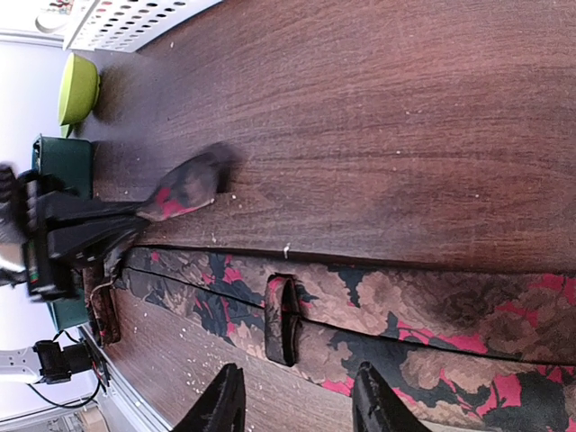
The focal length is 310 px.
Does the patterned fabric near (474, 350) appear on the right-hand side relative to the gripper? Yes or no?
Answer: yes
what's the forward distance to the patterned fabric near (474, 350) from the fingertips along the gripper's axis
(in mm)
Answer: Close to 5 mm.
